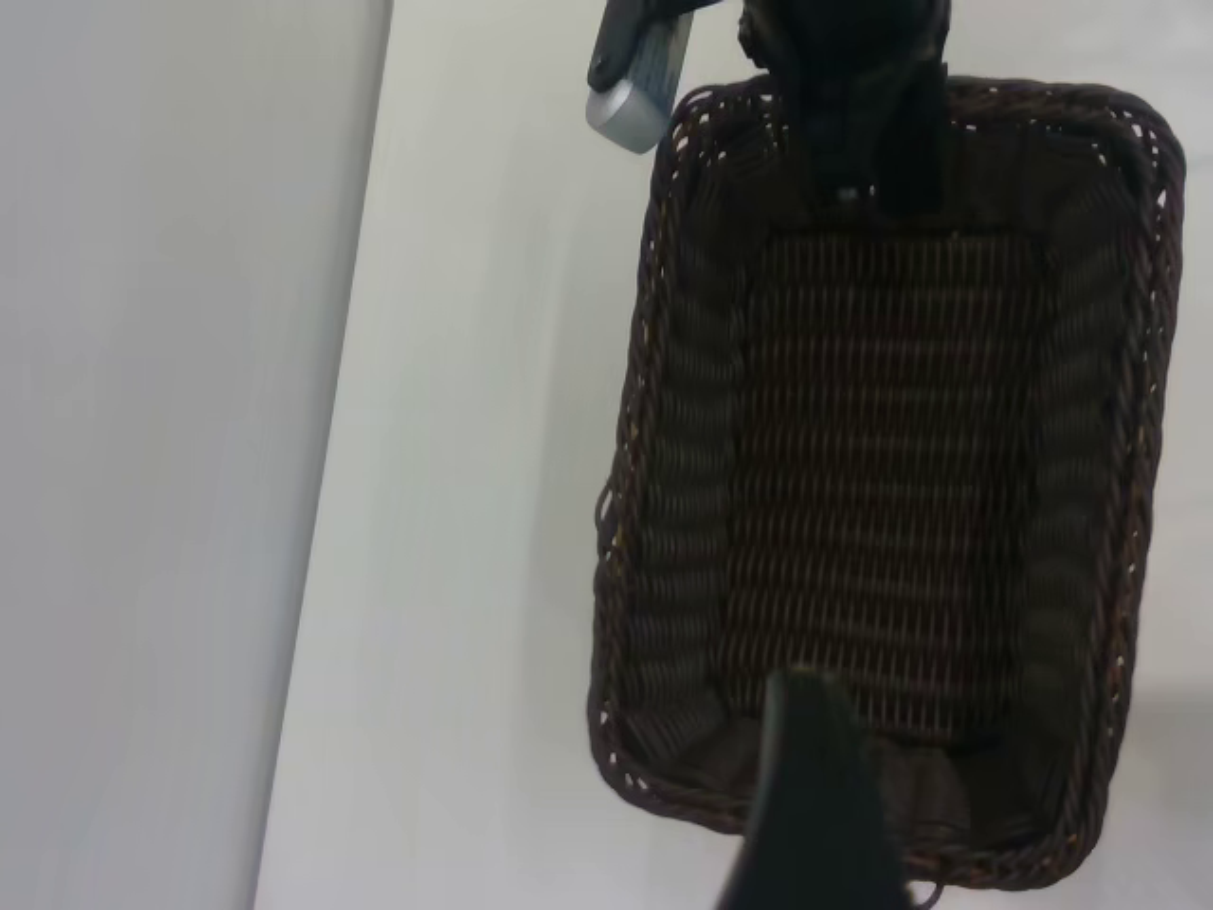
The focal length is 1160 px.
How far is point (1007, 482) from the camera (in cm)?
53.8
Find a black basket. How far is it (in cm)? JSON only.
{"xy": [891, 476], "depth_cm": 55.8}
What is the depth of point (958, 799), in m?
0.479
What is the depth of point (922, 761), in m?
0.522
